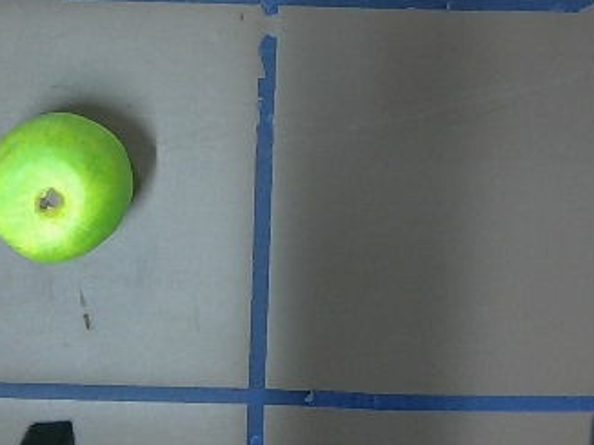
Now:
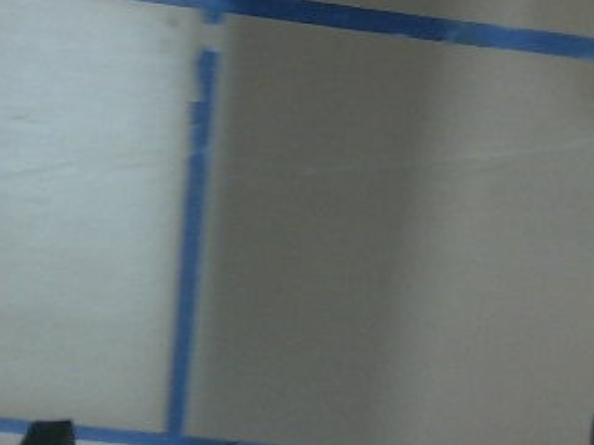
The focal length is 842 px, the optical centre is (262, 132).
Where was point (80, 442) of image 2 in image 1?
[174, 405]
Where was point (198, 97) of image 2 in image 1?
[264, 74]
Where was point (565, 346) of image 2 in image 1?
[584, 269]
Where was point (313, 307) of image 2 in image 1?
[369, 251]
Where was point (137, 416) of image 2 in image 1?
[224, 374]
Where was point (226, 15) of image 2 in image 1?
[281, 7]
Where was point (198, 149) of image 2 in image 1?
[266, 119]
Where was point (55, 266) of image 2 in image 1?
[156, 231]
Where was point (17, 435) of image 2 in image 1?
[125, 400]
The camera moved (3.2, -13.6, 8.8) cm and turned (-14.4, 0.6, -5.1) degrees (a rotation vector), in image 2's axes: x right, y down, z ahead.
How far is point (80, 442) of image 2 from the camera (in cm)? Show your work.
Same point in image 1: (174, 405)
Lens distortion: small
Without the rotation = (174, 405) rotated by (14.4, -0.6, 5.1) degrees = (156, 176)
Parallax in y = 176 - 442 = -266 px
Pixels from centre = 176 - 132 = 44 px
Depth = (focal length * move down - pixels from centre * move ahead) / parallax = (842 * (-13.6) - 44 * 8.8) / (-266) = (-11451.2 - 387.2) / (-266) = -11838.4 / (-266) = 44.5 cm
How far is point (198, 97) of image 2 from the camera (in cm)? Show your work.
Same point in image 1: (264, 74)
Lens distortion: small
Without the rotation = (264, 74) rotated by (14.4, -0.6, 5.1) degrees = (270, -147)
Parallax in y = -147 - 97 = -244 px
Pixels from centre = -147 - 132 = -279 px
Depth = (focal length * move down - pixels from centre * move ahead) / parallax = (842 * (-13.6) - (-279) * 8.8) / (-244) = (-11451.2 - (-2455.2)) / (-244) = -8996 / (-244) = 36.9 cm
